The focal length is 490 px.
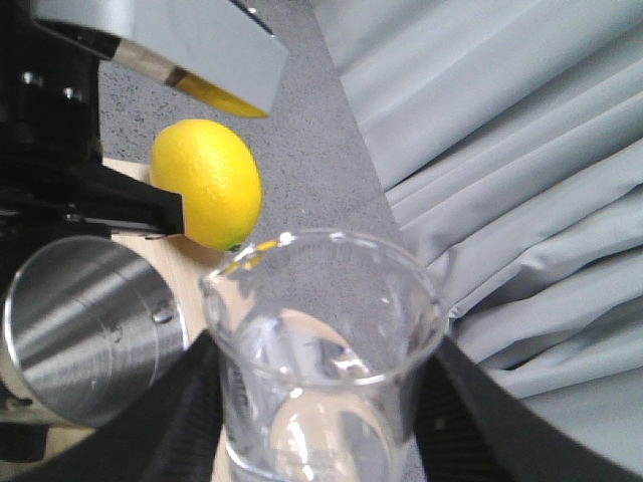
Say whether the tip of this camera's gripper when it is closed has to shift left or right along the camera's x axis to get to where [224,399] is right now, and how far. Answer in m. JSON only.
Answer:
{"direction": "left", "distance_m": 0.023}

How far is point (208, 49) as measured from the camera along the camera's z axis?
121 millimetres

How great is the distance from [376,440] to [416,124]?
22.26 inches

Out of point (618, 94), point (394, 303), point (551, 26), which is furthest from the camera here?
point (551, 26)

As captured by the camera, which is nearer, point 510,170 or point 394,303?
point 394,303

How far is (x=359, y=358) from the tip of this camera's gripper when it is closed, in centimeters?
2.4

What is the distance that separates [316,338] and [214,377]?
0.045m

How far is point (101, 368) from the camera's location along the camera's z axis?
0.126 metres

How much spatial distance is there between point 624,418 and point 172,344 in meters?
0.535

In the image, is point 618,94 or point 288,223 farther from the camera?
point 618,94

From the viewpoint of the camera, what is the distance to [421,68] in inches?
25.62

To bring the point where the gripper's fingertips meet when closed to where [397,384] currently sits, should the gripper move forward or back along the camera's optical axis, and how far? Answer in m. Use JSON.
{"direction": "back", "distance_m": 0.020}

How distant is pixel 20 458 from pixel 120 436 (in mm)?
116

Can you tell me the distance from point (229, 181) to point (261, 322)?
16.8cm

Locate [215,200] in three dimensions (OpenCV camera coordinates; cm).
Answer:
(-6.4, -1.7, 28.6)

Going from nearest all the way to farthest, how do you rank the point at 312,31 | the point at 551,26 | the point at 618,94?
the point at 618,94, the point at 551,26, the point at 312,31

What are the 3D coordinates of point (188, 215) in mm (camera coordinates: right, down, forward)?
(-80, -9, 290)

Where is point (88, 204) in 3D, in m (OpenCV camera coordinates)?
(-0.081, -0.009, 0.170)

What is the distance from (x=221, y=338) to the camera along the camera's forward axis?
106 millimetres

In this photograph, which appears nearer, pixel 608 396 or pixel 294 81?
pixel 608 396

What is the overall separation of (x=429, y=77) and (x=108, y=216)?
1.755 feet

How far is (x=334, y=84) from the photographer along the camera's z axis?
68.4cm

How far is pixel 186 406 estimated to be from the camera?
0.275ft

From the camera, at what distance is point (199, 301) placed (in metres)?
0.312

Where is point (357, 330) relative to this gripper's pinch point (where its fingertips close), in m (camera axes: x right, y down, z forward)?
(0.008, -0.003, 0.022)

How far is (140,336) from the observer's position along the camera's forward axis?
0.438ft

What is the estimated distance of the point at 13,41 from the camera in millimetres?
124
